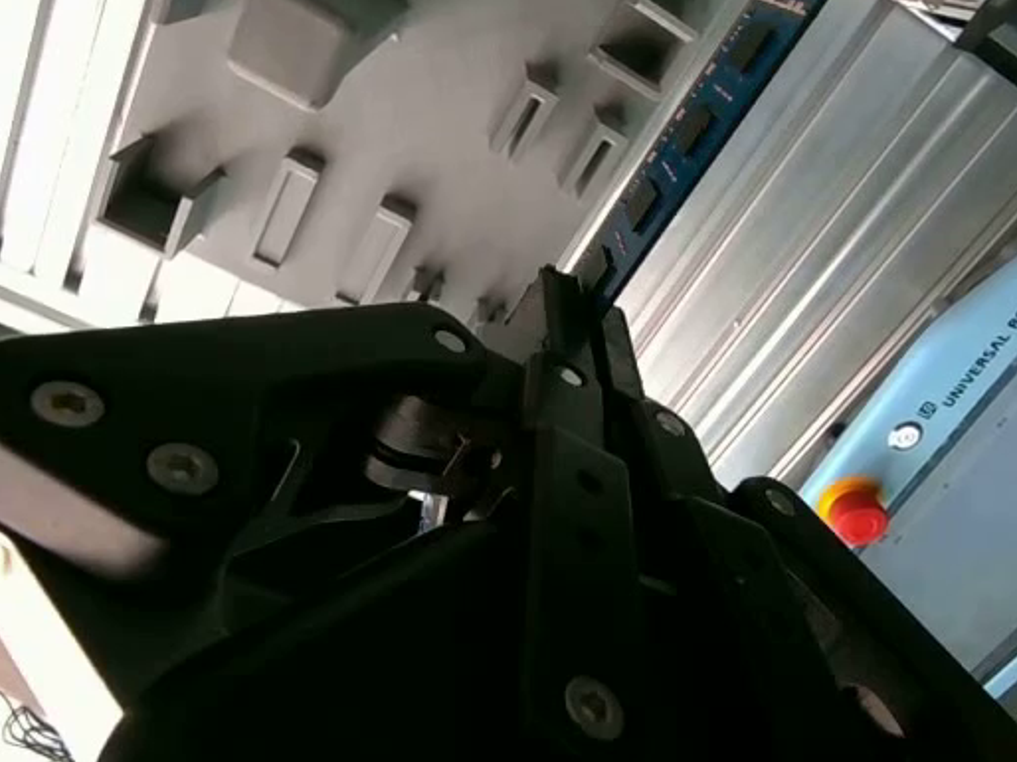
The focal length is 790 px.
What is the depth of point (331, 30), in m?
0.209
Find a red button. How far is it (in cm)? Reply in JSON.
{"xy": [859, 519], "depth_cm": 41.2}
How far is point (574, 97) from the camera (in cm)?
35.1
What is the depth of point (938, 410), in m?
0.399
